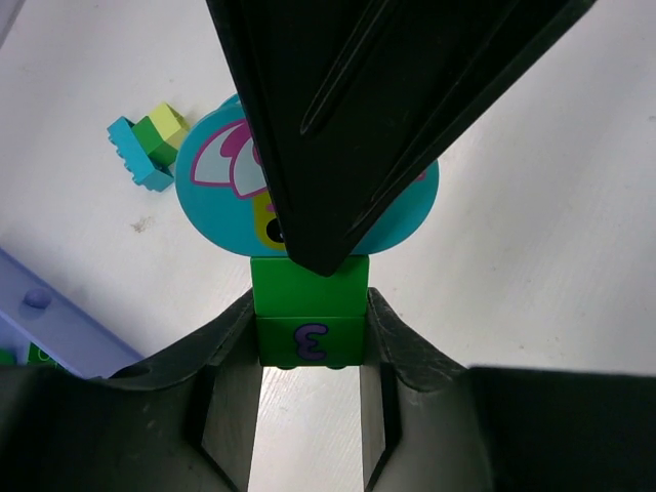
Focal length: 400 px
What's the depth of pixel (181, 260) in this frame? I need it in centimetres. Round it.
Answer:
~35 centimetres
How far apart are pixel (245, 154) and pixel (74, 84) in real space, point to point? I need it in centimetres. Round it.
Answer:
~41 centimetres
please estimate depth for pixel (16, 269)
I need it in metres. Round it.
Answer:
~0.37 metres
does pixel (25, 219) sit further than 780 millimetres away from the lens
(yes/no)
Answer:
No
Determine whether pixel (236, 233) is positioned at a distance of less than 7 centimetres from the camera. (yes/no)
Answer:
No
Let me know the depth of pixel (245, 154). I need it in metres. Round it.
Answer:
~0.09 metres
